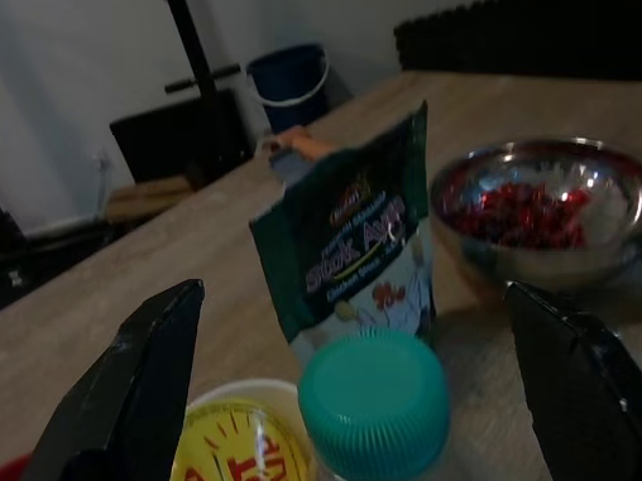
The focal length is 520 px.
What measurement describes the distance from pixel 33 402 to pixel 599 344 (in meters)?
0.504

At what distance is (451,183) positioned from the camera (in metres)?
0.442

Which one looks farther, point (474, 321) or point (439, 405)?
point (474, 321)

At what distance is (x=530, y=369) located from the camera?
0.095m

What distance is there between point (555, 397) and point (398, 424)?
0.034 meters

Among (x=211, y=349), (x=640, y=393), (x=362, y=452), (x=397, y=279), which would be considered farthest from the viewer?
(x=211, y=349)

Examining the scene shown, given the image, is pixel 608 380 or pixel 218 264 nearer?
pixel 608 380

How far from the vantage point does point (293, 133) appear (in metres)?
0.765

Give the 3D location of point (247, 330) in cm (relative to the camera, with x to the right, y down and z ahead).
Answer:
(-6.5, 7.9, 45.2)

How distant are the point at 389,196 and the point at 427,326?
10.5cm

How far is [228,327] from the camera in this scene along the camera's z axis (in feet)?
1.517

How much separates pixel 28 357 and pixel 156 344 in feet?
1.725

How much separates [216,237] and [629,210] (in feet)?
1.415

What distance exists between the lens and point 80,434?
65mm

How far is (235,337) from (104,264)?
27.8 cm

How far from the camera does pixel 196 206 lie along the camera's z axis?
71.3cm

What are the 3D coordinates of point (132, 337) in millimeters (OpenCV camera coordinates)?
(-30, 16, 82)

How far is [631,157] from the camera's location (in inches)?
15.47

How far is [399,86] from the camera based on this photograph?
0.890 m

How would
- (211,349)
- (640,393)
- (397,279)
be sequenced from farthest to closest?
(211,349)
(397,279)
(640,393)

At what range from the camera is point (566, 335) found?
85 millimetres

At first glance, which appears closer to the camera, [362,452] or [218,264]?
[362,452]

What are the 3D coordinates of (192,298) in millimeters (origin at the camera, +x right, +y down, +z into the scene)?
(-26, 12, 102)
